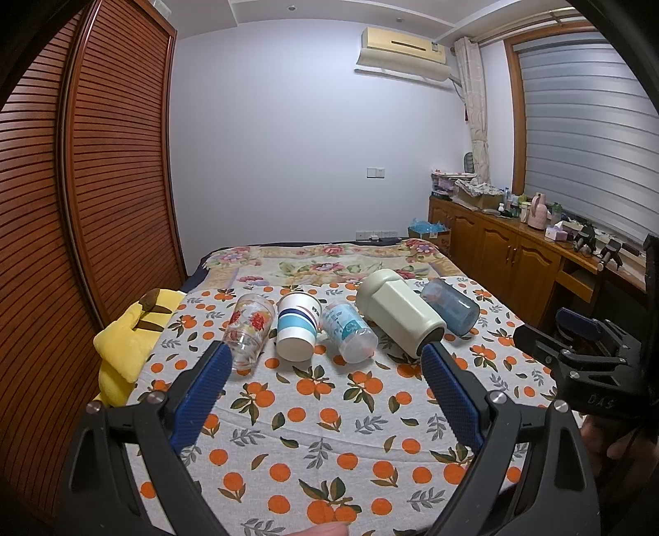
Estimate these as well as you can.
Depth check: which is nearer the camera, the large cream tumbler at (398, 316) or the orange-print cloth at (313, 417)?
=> Closer: the orange-print cloth
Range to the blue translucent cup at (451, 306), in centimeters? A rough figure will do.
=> It's 38 centimeters away.
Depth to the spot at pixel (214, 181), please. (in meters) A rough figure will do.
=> The camera is 1.97 meters from the spot at pixel (214, 181).
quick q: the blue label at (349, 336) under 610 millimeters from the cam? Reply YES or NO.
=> YES
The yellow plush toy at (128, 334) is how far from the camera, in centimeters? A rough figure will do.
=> Maybe 44 centimeters.
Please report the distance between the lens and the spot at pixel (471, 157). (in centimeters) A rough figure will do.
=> About 207 centimeters from the camera.
